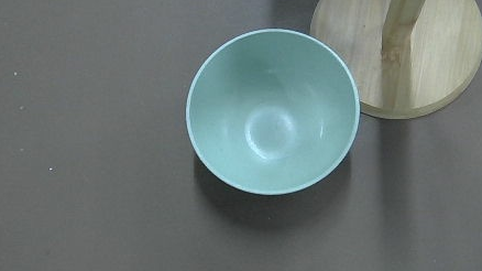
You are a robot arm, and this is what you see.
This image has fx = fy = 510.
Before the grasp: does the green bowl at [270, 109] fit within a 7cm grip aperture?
no
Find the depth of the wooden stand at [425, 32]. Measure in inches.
The wooden stand at [425, 32] has a depth from the camera of 17.6in.
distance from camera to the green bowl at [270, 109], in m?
The estimated depth of the green bowl at [270, 109] from the camera is 0.444m.
